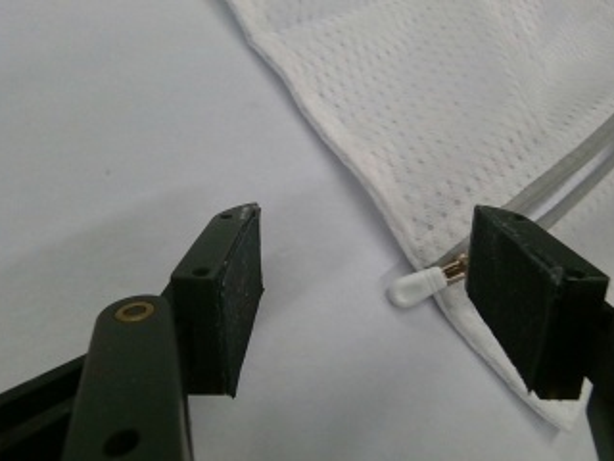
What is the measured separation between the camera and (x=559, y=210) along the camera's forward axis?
194 millimetres

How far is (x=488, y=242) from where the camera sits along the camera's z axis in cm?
9.4

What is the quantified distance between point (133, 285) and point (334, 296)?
0.063 meters

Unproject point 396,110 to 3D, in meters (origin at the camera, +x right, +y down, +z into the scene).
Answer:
(0.039, -0.052, 0.179)

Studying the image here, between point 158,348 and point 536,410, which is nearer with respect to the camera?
point 158,348

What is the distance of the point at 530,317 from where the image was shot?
7.6 centimetres

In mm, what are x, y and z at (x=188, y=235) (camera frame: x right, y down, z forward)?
(-37, 2, 133)

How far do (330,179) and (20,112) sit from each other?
0.102 m

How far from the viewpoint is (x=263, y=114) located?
158 millimetres

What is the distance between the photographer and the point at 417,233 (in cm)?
16.1

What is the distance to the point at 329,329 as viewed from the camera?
0.137 meters

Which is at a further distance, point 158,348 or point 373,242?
point 373,242

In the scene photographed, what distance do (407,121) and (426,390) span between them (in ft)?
0.358

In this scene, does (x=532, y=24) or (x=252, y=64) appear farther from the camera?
(x=532, y=24)

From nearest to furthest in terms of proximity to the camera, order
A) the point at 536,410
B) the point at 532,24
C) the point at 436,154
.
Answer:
1. the point at 536,410
2. the point at 436,154
3. the point at 532,24

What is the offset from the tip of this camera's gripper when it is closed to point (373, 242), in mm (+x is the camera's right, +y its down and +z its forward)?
(10, 3, 43)

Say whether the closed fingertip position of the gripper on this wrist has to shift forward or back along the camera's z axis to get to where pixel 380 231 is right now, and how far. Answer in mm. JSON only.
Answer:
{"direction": "forward", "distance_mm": 46}

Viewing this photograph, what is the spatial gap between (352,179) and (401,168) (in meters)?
0.024

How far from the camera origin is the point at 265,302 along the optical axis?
13.3cm

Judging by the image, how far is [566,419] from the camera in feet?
0.508

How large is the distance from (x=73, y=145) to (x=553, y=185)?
20.4 centimetres

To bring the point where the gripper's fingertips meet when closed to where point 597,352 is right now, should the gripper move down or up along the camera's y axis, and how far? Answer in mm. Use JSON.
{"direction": "down", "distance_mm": 19}

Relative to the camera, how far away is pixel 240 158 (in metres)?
0.149

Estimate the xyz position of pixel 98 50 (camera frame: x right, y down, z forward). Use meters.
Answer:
(-0.072, -0.062, 0.146)

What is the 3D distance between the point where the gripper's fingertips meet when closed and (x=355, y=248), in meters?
0.040

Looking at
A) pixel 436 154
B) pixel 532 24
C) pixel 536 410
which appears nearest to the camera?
pixel 536 410

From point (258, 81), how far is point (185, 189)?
5.4 centimetres
